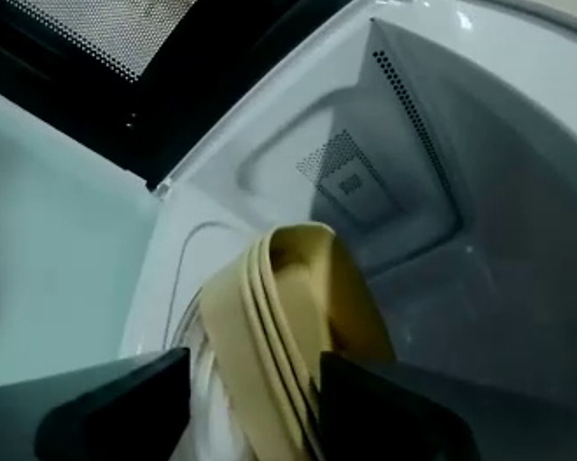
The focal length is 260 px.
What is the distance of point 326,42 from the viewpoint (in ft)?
0.43

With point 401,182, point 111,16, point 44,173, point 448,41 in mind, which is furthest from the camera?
point 401,182

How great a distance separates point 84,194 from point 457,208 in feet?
1.09

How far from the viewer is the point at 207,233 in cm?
20.4

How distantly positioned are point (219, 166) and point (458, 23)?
16.7 centimetres

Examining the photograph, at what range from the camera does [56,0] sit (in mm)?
96

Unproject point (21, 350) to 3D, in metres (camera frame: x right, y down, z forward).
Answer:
(-0.150, 0.073, 0.100)

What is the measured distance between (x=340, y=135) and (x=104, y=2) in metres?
0.19

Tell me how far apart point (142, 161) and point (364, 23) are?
191 millimetres

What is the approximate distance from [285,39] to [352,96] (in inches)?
2.16

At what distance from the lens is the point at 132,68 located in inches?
5.74

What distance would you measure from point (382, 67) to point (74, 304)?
0.809 ft

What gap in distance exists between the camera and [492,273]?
0.25 meters

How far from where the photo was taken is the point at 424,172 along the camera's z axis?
0.21 meters

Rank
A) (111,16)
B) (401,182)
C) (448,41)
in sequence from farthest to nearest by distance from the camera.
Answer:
(401,182) > (111,16) > (448,41)

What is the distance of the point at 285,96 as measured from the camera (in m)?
0.15

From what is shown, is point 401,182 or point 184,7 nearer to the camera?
point 184,7

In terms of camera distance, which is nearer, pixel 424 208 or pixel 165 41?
pixel 165 41

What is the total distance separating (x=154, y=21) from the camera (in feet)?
0.41

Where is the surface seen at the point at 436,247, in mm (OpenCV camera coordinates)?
(175, 21, 298)

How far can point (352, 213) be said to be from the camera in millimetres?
277

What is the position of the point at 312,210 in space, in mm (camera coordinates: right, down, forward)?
(24, -20, 263)

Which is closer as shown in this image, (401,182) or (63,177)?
(63,177)
